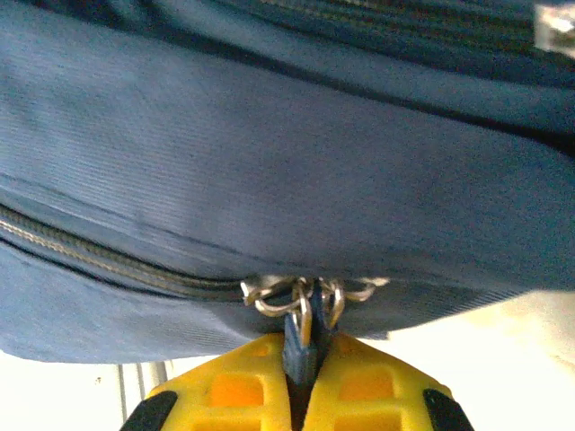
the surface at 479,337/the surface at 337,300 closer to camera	The surface at 337,300.
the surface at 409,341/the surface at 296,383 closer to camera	The surface at 296,383.
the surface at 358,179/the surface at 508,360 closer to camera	The surface at 358,179.
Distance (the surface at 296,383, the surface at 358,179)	4.1 cm.
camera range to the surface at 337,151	6.7 cm.
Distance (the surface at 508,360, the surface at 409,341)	5.1 cm.
